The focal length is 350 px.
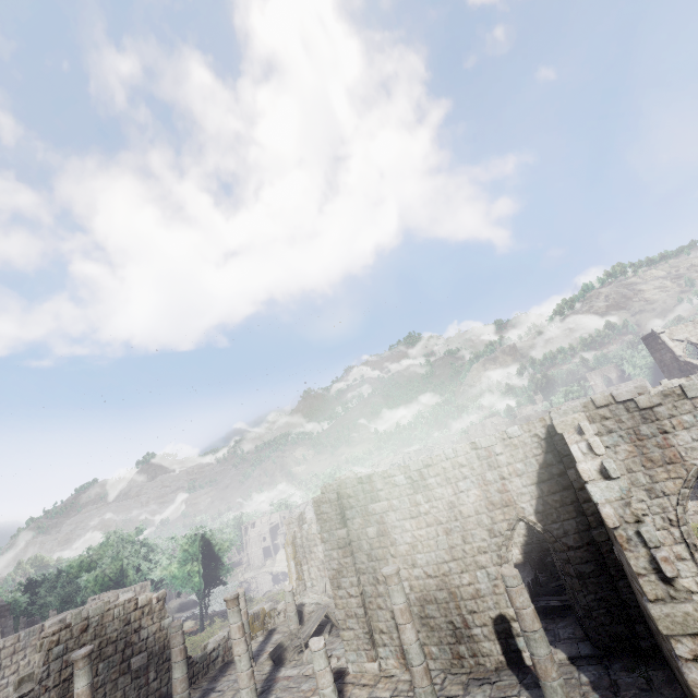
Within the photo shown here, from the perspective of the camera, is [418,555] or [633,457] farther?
[418,555]

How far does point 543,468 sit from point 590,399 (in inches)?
116

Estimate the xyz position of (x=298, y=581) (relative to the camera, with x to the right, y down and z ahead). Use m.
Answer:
(-3.58, 16.42, 24.61)

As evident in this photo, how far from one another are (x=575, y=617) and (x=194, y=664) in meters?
17.3

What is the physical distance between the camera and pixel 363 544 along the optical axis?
14.4 metres

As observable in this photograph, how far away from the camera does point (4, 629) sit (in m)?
33.1

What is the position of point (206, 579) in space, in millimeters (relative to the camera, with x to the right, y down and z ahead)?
(-13687, 22183, 33562)

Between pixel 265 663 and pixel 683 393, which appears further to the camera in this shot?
pixel 265 663

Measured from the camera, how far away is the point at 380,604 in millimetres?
13711

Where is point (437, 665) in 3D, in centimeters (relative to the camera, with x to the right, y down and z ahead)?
(316, 1128, 1242)

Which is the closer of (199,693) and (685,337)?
(199,693)

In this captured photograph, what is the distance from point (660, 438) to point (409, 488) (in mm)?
8388

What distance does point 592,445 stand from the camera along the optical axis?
8.12 m

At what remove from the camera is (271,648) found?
18391mm

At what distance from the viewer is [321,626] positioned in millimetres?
19391

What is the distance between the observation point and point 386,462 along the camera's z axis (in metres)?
76.8

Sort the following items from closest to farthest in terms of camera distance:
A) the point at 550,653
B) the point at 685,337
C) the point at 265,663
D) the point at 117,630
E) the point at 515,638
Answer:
the point at 550,653, the point at 515,638, the point at 117,630, the point at 265,663, the point at 685,337

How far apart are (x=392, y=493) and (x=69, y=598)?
45.2 meters

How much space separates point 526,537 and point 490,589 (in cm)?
964

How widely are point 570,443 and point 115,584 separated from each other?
142ft

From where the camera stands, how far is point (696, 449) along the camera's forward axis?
1034 centimetres

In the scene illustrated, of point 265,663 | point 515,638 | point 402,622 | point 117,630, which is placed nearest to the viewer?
point 402,622

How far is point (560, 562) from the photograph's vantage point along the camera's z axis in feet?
37.8
